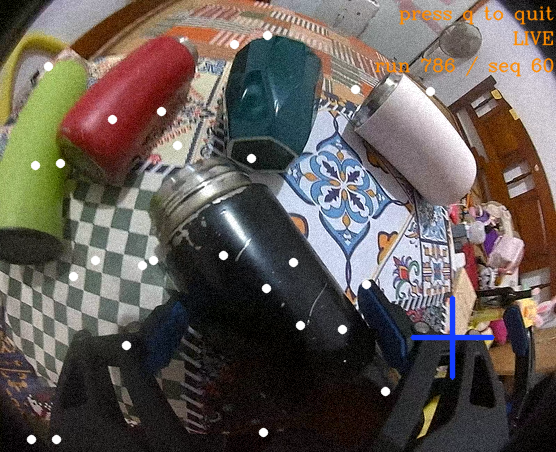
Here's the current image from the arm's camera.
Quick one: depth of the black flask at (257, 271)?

8.0 centimeters

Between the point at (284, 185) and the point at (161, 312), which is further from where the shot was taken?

the point at (284, 185)

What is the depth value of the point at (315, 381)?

7.2 centimeters

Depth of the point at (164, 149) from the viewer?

13.6 centimeters

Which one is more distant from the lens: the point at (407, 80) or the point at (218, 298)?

the point at (407, 80)

